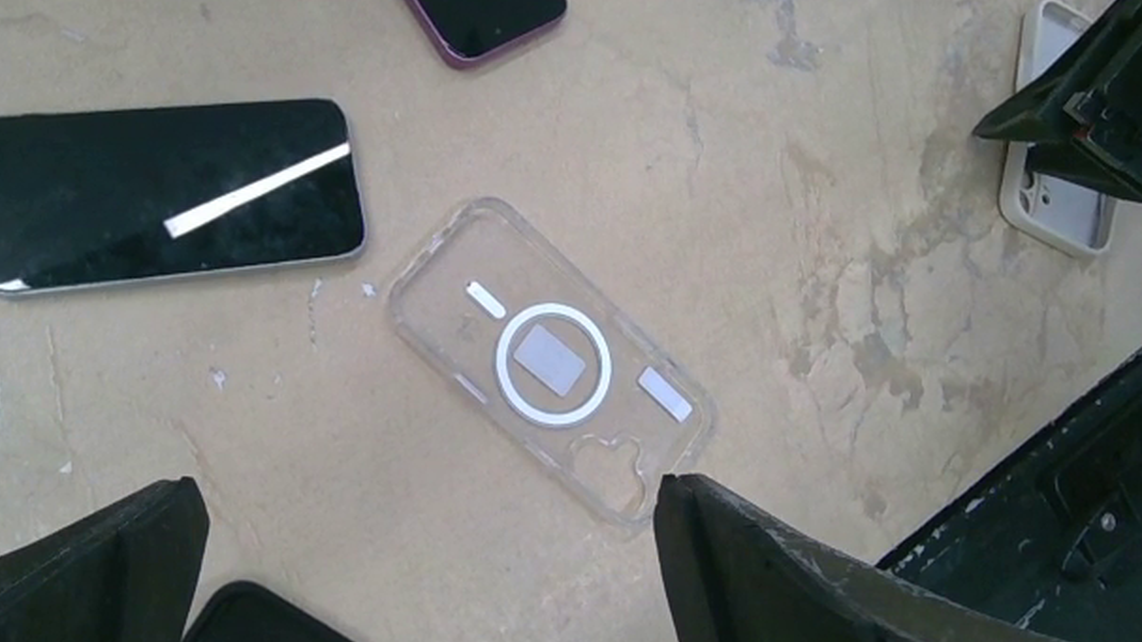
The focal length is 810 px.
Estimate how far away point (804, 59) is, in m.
0.432
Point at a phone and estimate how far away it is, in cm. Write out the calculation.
Position in the image: (121, 196)
Edge pixels: (155, 109), (174, 275)
Size in pixels = √((174 - 155)² + (275 - 109)²) = 167 px
Physical size ≈ 6.9 cm
Distance from the camera = focal length · physical size / size in pixels = 810 · 6.9 / 167 = 33.5 cm
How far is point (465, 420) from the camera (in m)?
0.345
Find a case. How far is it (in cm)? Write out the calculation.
Position in the image: (505, 315)
Edge pixels: (496, 425), (610, 304)
Size in pixels = √((610 - 496)² + (425 - 304)²) = 166 px
Physical size ≈ 7.8 cm
Distance from the camera = focal length · physical size / size in pixels = 810 · 7.8 / 166 = 38.1 cm
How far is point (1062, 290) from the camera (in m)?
0.462
